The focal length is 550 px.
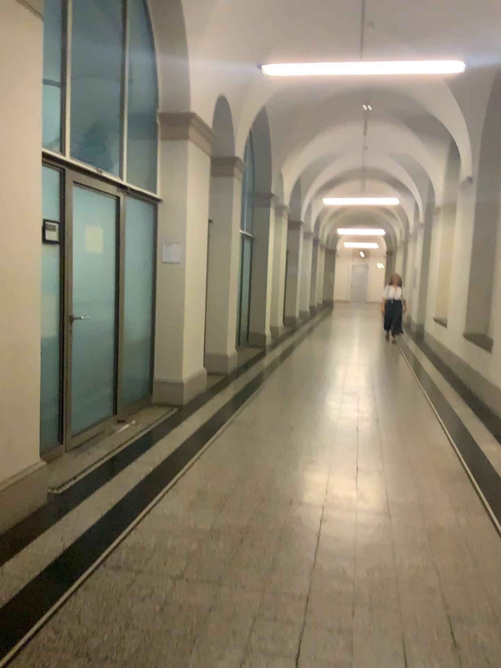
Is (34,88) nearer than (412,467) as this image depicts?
Yes

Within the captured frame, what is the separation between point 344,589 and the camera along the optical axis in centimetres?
251

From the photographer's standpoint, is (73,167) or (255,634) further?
(73,167)

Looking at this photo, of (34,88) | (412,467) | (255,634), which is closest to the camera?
(255,634)

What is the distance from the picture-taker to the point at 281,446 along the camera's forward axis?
446cm

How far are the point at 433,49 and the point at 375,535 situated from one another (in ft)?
11.1

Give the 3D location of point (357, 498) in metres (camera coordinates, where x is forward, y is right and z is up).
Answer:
(3.52, 0.69, -1.09)

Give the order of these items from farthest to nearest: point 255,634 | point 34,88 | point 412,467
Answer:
point 412,467 → point 34,88 → point 255,634

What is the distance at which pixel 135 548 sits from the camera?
280cm

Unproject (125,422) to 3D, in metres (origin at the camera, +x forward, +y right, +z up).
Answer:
(4.95, -1.11, -0.86)

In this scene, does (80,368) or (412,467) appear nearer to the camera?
(412,467)

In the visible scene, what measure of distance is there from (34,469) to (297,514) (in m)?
1.55

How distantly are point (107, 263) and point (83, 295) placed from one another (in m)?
0.52

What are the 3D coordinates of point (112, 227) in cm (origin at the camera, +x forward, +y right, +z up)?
(496, -123, 89)

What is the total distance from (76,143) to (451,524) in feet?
12.7

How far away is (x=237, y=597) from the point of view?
242cm

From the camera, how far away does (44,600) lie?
2328mm

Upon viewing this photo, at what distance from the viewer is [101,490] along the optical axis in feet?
11.5

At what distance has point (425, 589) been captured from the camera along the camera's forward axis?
2.53 m

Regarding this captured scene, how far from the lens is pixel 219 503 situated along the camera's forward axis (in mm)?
3371

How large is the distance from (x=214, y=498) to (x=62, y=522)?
35.3 inches

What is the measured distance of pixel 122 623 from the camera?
221cm

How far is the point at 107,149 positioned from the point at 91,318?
1553 millimetres
